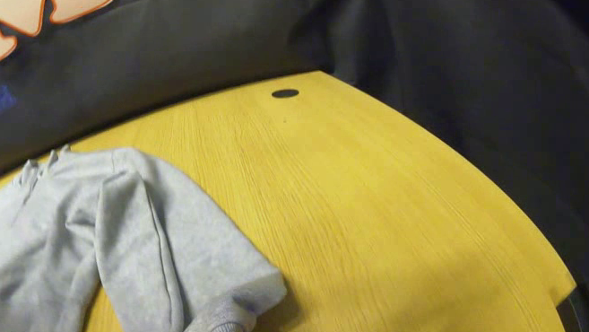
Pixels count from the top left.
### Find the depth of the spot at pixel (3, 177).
497 mm

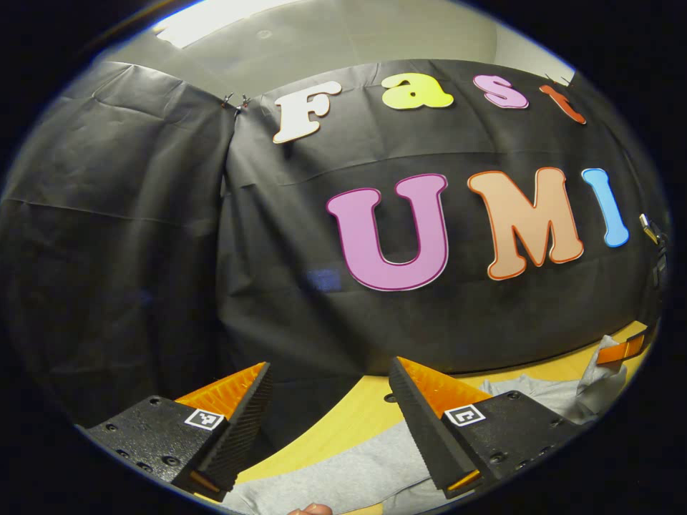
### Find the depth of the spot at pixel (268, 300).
683 mm

